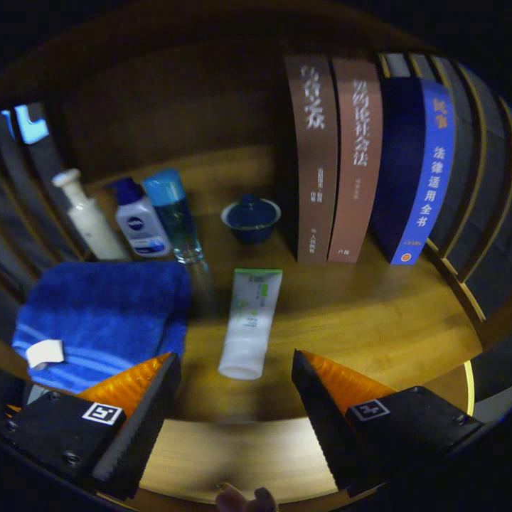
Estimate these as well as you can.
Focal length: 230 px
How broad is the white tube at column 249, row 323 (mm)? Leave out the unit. 42
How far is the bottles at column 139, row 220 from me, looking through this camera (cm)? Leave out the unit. 27.4
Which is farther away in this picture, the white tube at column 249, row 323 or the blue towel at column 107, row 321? white tube
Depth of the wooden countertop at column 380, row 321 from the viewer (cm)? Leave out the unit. 20.1
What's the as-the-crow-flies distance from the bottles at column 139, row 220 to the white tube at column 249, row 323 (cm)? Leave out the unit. 19.7
